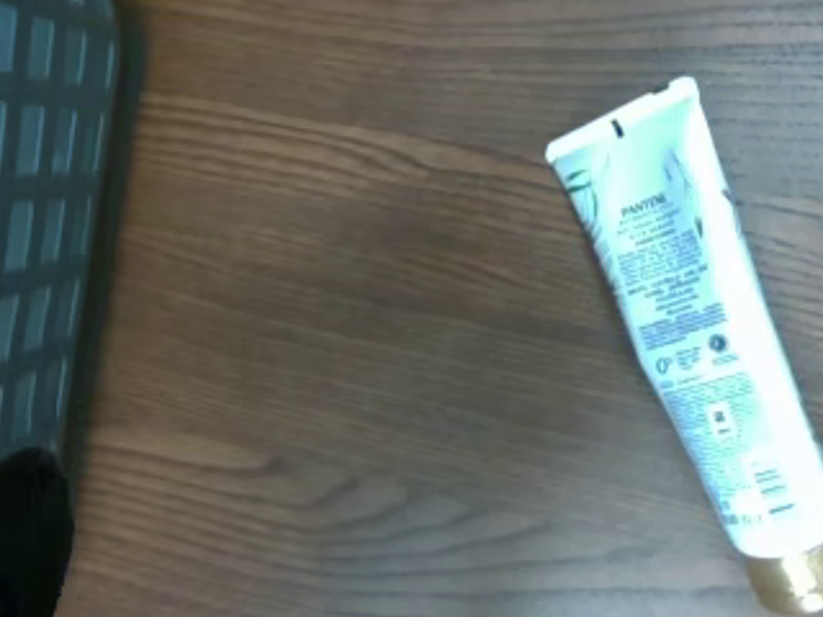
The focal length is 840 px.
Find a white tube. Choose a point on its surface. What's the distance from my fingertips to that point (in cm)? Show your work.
Where the fingertips would meet: at (484, 499), depth ≈ 9.5 cm
White tube: at (633, 163), depth ≈ 34.7 cm
Forward = object depth − fingertip depth = 34.7 − 9.5 = 25.2 cm
Right of the fingertips ≈ 6.0 cm
Down from the fingertips ≈ -5.0 cm
Distance = √(forward² + right² + down²) = √(25.2² + 6.0² + (-5.0)²) = 26.4 cm
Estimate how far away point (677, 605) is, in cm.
37.6
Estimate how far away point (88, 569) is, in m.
0.42
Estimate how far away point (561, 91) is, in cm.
37.8
